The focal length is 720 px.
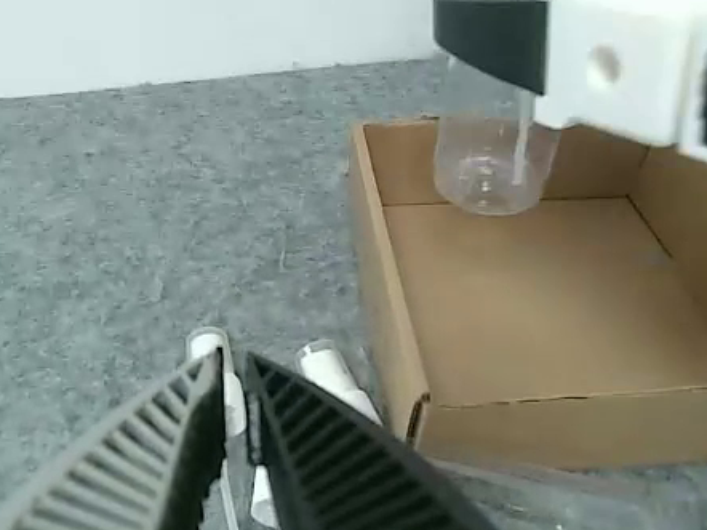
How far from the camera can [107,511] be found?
8.7cm

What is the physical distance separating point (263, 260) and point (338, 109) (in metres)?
0.16

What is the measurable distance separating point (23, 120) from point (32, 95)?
0.03 m

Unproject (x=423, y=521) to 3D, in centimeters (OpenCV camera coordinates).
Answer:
(0.8, 3.1, 8.8)

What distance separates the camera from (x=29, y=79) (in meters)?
0.52

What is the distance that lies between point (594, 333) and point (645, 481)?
0.09 meters

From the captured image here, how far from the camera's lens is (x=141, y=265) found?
38.5cm

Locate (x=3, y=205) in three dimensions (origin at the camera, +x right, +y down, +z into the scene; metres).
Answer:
(-0.207, -0.035, 0.415)

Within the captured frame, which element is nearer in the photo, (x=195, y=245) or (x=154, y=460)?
(x=154, y=460)

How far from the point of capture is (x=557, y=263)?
40.3 centimetres

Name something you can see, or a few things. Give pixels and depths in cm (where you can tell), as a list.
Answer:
- open cardboard box (546, 277): 39.6 cm
- capped bottle (485, 167)

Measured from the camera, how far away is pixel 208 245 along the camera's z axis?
0.40 m

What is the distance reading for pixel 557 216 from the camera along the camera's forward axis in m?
0.43

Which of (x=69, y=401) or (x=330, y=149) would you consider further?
(x=330, y=149)

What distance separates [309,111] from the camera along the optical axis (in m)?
0.51

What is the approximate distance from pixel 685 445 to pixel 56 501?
0.874 ft

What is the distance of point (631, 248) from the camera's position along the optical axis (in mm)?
412
